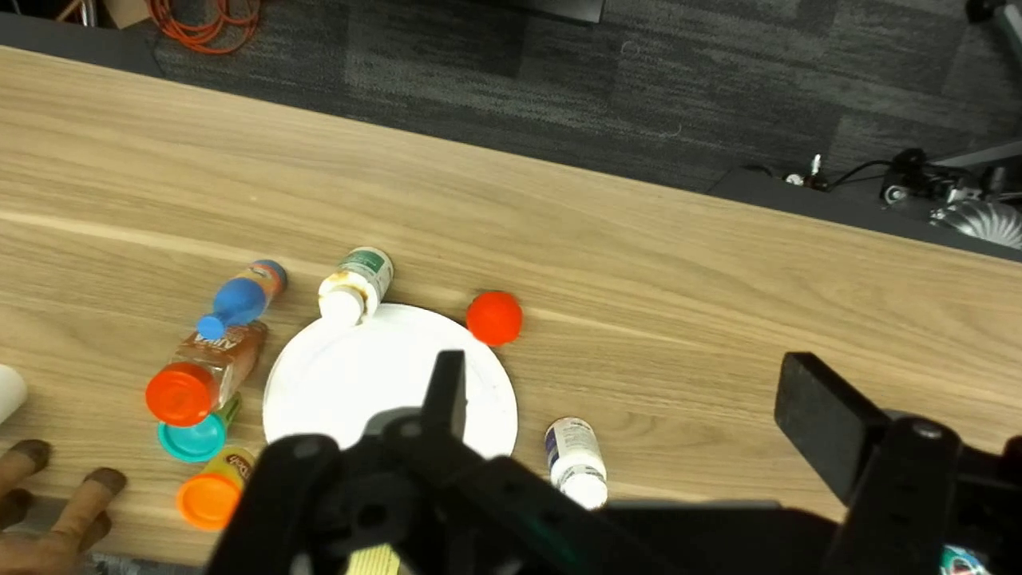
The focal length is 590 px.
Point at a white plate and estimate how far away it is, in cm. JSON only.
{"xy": [349, 374], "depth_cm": 51.7}
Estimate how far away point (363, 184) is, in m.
0.471
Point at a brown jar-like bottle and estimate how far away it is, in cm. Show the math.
Pixel: (193, 386)
Opposite edges: (179, 345), (235, 390)
Size in pixels = √((235 - 179)² + (390 - 345)²) = 72 px
Actual size ≈ 5.1 cm
Distance from the camera = focal length · actual size / size in pixels = 590 · 5.1 / 72 = 41.8 cm
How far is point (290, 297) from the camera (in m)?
0.496
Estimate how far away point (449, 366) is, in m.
0.143
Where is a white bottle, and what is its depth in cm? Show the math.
Pixel: (576, 465)
Opposite edges: (550, 469), (601, 459)
Size in pixels = √((601 - 550)² + (469 - 459)²) = 52 px
Actual size ≈ 4.4 cm
Distance from the camera = focal length · actual size / size in pixels = 590 · 4.4 / 52 = 49.9 cm
